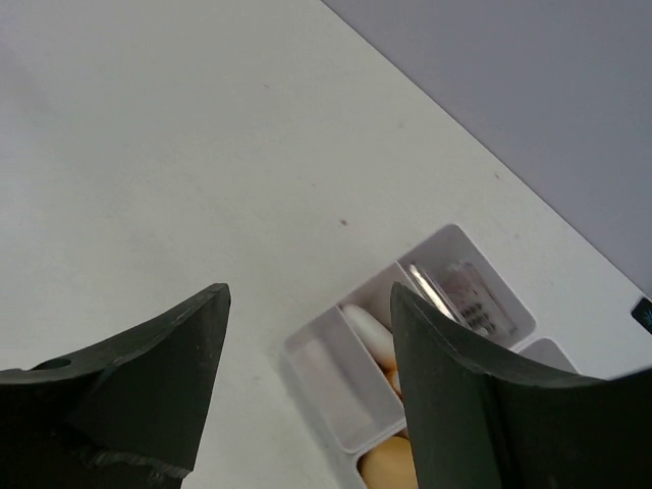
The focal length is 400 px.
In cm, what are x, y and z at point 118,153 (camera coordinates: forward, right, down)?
(42.9, -22.5, -10.5)

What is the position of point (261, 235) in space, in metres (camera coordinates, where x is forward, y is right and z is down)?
(0.411, -0.067, -0.015)

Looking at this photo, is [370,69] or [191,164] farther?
[370,69]

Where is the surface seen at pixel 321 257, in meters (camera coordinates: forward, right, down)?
(0.410, -0.005, 0.007)

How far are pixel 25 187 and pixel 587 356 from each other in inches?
23.44

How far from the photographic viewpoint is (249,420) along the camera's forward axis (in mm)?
338

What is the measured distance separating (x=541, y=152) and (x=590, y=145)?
5.2 cm

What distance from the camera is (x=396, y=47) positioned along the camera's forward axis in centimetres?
52.1

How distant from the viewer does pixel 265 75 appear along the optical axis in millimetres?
502

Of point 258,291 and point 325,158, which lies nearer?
point 258,291

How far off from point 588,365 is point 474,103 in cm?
31.7

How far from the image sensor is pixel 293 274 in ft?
1.31

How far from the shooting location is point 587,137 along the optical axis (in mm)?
398

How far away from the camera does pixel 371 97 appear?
1.677 feet

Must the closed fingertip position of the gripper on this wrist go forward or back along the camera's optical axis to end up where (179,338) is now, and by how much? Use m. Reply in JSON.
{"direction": "back", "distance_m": 0.048}

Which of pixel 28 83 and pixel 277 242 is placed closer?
pixel 277 242

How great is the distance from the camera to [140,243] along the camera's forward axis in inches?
15.35

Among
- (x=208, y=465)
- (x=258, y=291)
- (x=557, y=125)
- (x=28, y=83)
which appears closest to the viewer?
(x=208, y=465)

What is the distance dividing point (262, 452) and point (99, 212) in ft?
0.92

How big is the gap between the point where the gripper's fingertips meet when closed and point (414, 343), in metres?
0.05

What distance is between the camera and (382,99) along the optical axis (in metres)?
0.51

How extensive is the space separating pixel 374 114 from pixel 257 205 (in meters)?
0.20

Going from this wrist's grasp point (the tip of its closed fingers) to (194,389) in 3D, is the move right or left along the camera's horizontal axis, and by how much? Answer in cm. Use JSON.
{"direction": "left", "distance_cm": 3.1}

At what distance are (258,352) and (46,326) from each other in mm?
187

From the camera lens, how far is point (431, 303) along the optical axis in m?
0.28

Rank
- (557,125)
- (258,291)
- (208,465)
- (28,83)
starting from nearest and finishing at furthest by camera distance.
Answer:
(208,465)
(258,291)
(557,125)
(28,83)

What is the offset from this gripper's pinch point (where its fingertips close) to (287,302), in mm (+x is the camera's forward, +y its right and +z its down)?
(236, -31, 33)
